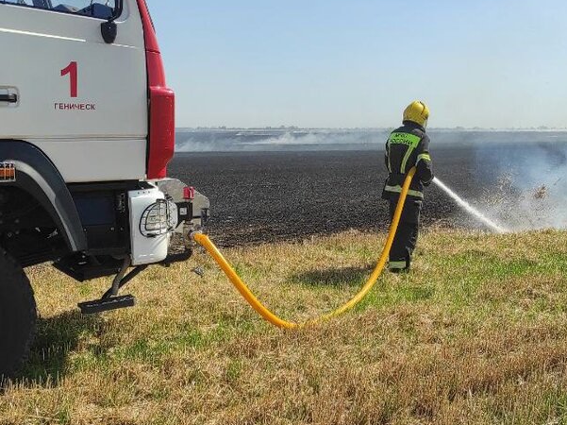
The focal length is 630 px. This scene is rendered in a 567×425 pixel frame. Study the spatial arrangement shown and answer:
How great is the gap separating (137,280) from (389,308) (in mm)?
3505

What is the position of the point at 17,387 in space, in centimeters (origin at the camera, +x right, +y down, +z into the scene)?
(-185, 122, 467)

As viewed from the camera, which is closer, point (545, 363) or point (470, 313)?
point (545, 363)

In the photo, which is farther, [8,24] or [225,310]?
[225,310]

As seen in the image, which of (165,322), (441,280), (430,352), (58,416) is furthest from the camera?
(441,280)

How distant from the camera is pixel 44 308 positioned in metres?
7.18

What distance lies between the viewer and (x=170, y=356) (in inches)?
213

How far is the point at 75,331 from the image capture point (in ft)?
20.3

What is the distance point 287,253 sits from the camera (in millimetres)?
10795

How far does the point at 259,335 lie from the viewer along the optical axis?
5.96 metres

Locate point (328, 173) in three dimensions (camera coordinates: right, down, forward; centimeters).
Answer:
(296, -251, 4005)

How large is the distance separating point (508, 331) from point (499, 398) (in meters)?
1.69

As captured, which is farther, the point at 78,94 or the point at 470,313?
the point at 470,313

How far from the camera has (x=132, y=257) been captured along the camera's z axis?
498cm

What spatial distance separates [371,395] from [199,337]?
2.11m

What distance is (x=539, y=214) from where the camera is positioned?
1854cm

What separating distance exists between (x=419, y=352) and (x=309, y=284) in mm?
3048

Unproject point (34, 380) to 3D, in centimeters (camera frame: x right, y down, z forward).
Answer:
(-183, 124, 492)

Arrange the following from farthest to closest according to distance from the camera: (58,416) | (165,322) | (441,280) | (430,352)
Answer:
1. (441,280)
2. (165,322)
3. (430,352)
4. (58,416)

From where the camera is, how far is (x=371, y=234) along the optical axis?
46.5ft

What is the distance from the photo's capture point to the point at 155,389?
478 centimetres

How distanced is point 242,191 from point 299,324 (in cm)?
2170

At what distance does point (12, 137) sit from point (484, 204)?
19.2m
